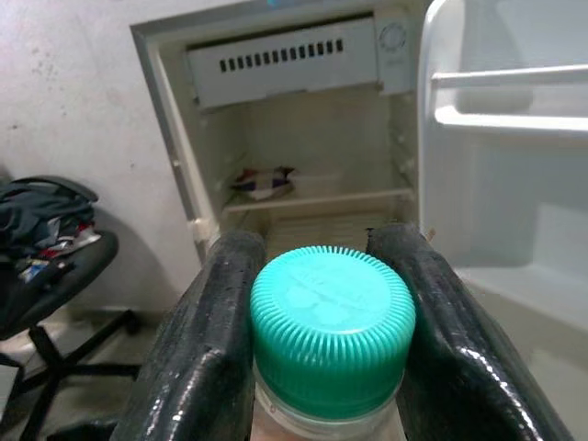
The point at (280,362) closer than 3 cm to the lens? no
Which sits in front relative to the camera, the point at (240,199) or the point at (203,83)? the point at (203,83)
Work out how far the point at (209,39) is from the camera's viewpoint. Give it in cm. Round it. 63 cm
Which one is more distant from the lens: the point at (217,51) or the point at (237,319)? the point at (217,51)
does the point at (353,289) sit further than 5 cm away from the lens yes
